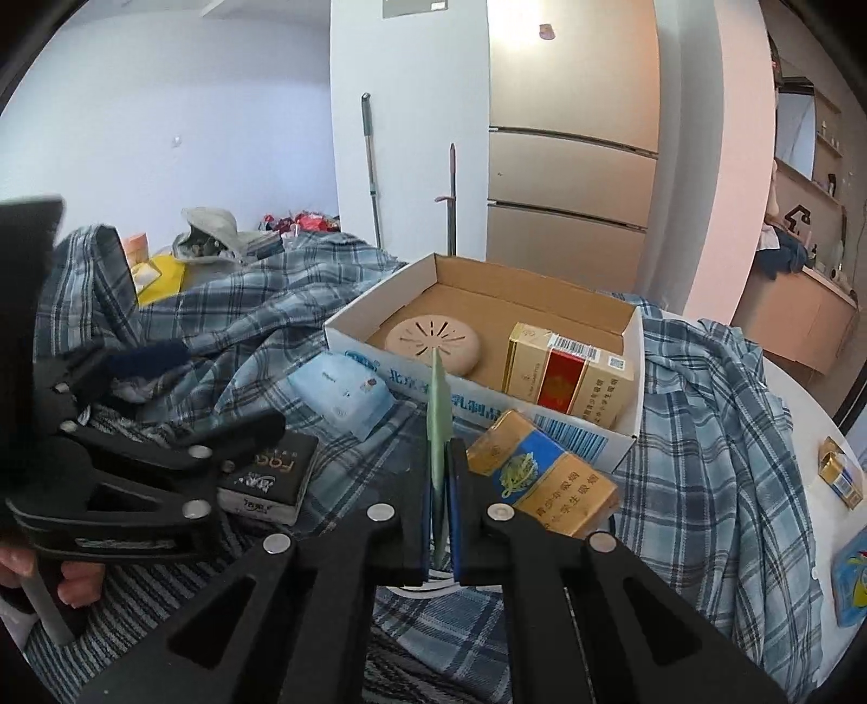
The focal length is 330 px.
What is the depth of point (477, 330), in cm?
31.9
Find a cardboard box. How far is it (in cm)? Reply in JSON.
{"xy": [492, 297], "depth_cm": 36.7}
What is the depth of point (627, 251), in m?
0.875
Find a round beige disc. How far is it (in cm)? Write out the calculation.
Position in the image: (413, 338)
Edges: (395, 325), (479, 355)
Size in the image = √((479 − 395)² + (355 − 325)²) = 89 px
True size ≈ 7.9 cm
Distance from the camera = focal length × true size / size in the image = 330 × 7.9 / 89 = 29.3 cm
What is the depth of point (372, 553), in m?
0.067
